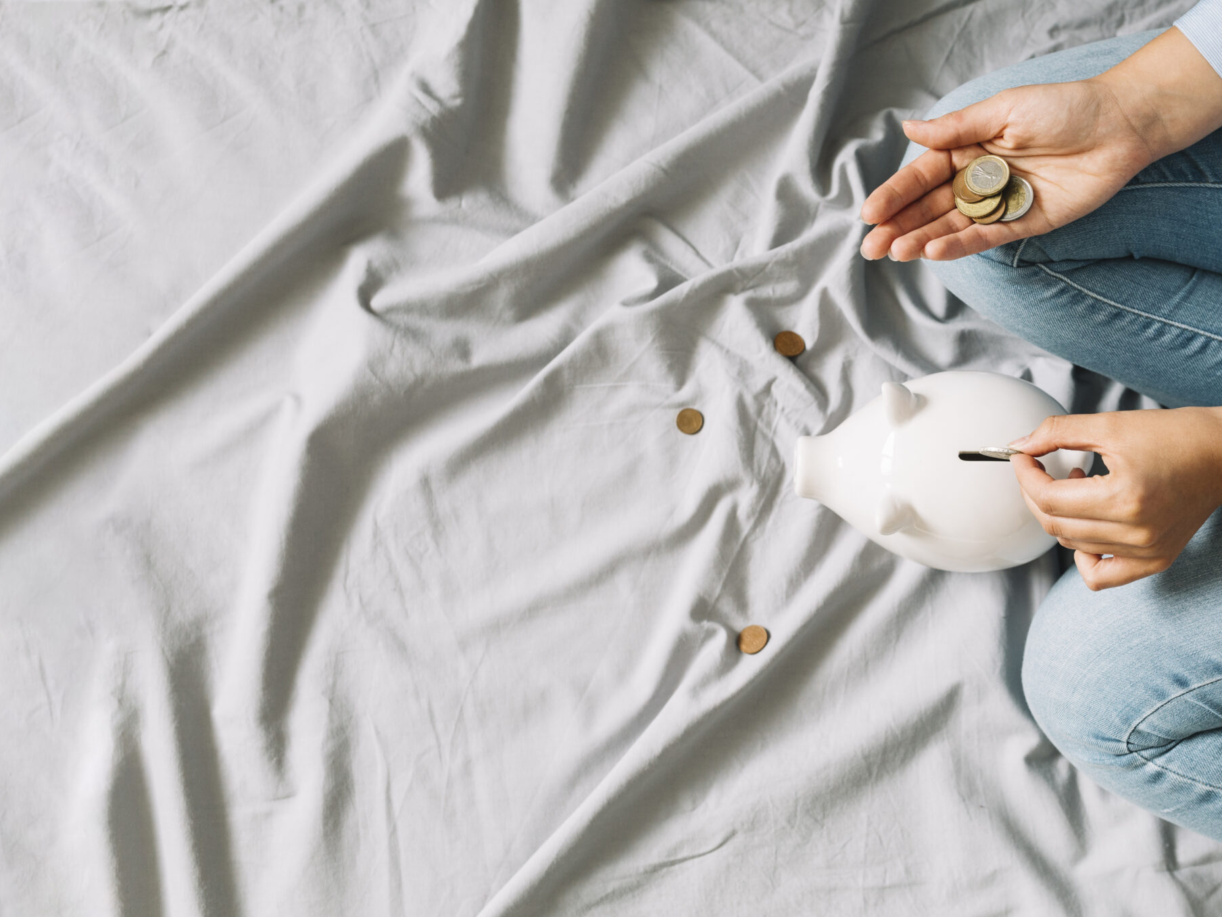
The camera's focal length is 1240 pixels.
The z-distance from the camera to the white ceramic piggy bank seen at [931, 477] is 28 inches.
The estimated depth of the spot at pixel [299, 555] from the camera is 32 inches.
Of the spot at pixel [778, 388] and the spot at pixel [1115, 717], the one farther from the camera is the spot at pixel [778, 388].
